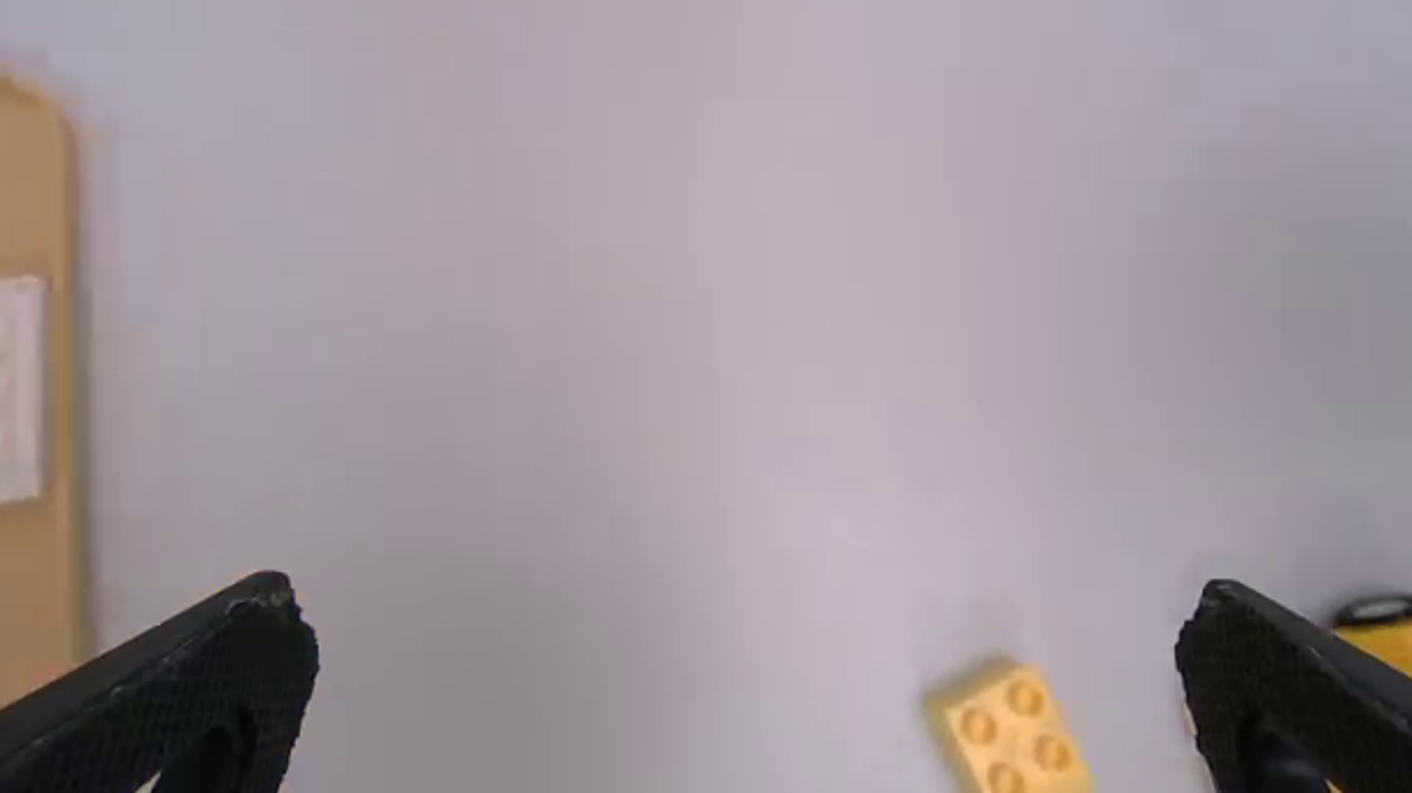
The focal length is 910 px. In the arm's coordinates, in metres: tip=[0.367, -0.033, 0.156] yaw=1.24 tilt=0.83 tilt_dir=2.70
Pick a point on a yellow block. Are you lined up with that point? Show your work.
Yellow block: pixel (1010, 752)
Going straight down, the gripper lands at: (670, 641)
Error right in the image ≈ 0.097 m
Error up in the image ≈ -0.031 m
Image right, in the arm's axes = (cos(yaw), sin(yaw)) = (cos(1.24), sin(1.24)) = (0.325, 0.946)
Image up, in the arm's axes = (-sin(yaw), cos(yaw)) = (-0.946, 0.325)
Move = error right × image right + error up × image up = 0.097 × (0.325, 0.946) + (-0.031) × (-0.946, 0.325) = (0.061, 0.082) m
Goal = tip + move = (0.367, -0.033) + (0.061, 0.082) = (0.428, 0.049) m
Length of the move = √(0.061² + 0.082²) = 0.102 m
Lined up (within 0.02 m)? 0.102 ≥ 0.02, so no
